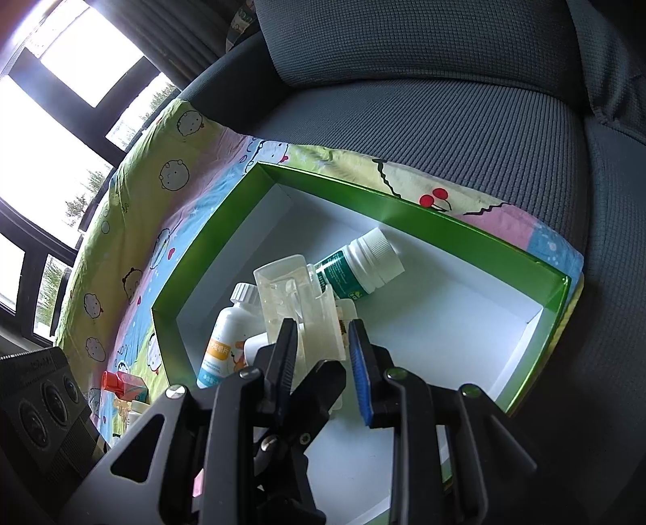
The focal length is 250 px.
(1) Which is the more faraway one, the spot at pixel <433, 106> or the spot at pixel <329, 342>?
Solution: spot at pixel <433, 106>
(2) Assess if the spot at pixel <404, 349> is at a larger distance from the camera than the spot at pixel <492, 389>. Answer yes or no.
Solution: Yes.
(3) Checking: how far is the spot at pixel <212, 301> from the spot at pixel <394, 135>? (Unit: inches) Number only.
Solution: 11.9
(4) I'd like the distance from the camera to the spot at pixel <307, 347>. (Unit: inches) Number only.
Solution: 5.1
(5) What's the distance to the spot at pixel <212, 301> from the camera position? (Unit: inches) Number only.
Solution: 10.6
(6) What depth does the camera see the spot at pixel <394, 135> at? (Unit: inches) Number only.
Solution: 10.8
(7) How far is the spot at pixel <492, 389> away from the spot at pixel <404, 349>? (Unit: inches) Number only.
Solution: 2.7
